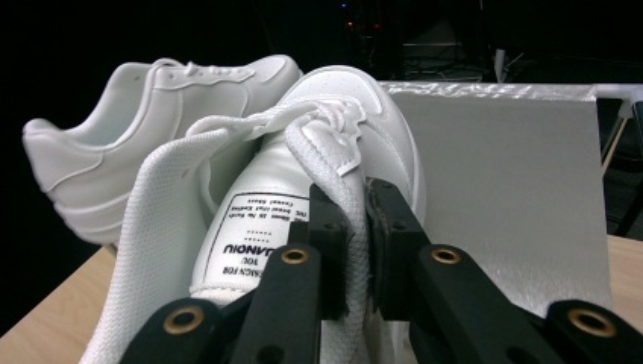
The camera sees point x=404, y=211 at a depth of 8.6 centimeters.
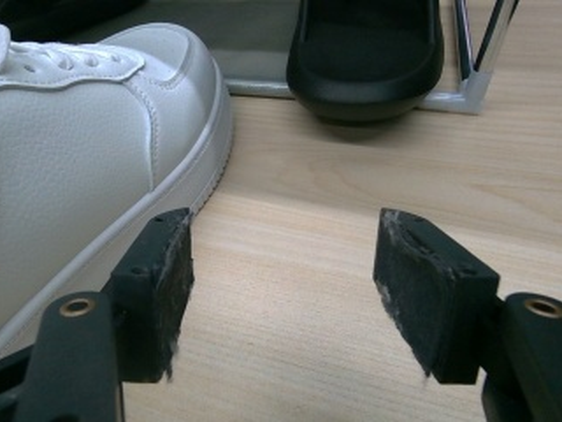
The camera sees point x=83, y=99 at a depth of 13.5 centimeters.
